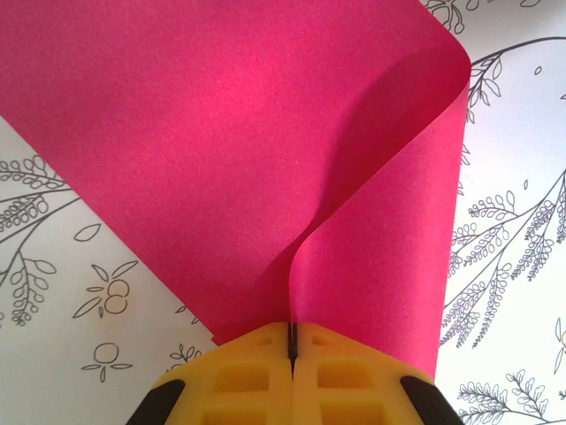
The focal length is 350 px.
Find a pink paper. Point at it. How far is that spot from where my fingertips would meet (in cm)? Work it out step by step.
Where the fingertips would meet: at (292, 339), depth ≈ 9.4 cm
Pink paper: at (266, 146), depth ≈ 8.7 cm
Forward = object depth − fingertip depth = 8.7 − 9.4 = -0.7 cm
Right of the fingertips ≈ -0.7 cm
Down from the fingertips ≈ -5.1 cm
Straight-line distance = √(forward² + right² + down²) = √((-0.7)² + (-0.7)² + (-5.1)²) = 5.2 cm
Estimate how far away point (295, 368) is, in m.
0.067
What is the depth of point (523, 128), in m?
0.104
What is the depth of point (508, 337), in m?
0.111
